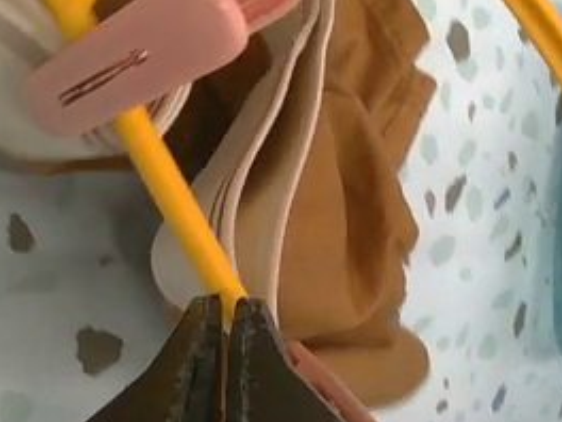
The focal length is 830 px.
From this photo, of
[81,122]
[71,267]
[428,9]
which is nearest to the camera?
[81,122]

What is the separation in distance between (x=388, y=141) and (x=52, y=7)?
0.190 m

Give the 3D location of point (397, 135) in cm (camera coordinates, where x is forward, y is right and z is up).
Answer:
(32.9, 4.6, 3.0)

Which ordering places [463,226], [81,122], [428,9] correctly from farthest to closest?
[463,226] > [428,9] > [81,122]

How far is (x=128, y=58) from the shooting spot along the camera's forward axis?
0.149 m

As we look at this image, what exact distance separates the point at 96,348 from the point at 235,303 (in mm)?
121

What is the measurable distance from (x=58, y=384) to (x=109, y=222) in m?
0.051

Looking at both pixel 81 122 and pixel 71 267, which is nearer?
pixel 81 122

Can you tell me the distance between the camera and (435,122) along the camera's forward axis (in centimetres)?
37.1

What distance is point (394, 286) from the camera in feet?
1.039

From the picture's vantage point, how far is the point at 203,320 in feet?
0.427

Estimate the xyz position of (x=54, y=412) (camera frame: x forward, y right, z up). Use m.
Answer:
(0.254, -0.069, -0.061)

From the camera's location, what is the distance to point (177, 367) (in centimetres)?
10.9

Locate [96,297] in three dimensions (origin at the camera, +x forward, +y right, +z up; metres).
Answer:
(0.257, -0.057, -0.026)

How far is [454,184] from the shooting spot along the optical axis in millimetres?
394

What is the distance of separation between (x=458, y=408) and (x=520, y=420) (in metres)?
0.082

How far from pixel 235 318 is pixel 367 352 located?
0.194 m

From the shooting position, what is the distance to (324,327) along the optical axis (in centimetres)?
27.5

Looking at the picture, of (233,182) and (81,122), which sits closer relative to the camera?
(81,122)

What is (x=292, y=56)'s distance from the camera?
214 millimetres

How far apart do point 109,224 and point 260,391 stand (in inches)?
6.39

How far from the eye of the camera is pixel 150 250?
267 mm

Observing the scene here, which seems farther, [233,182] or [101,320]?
[101,320]
